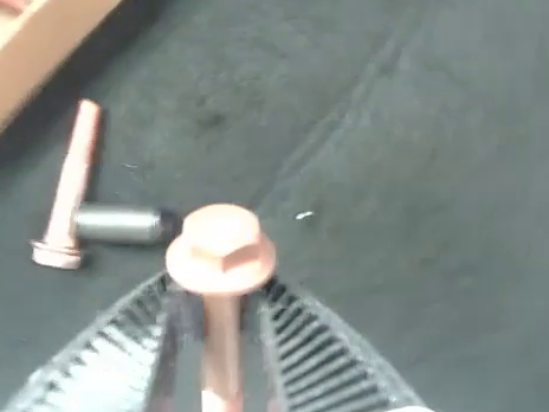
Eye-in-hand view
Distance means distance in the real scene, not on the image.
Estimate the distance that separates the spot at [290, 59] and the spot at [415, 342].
12.9 cm
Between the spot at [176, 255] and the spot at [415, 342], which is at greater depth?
The spot at [415, 342]
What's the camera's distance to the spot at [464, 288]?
21.9 cm
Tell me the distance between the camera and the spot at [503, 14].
21.9 cm
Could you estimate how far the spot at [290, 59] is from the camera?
23.2 cm
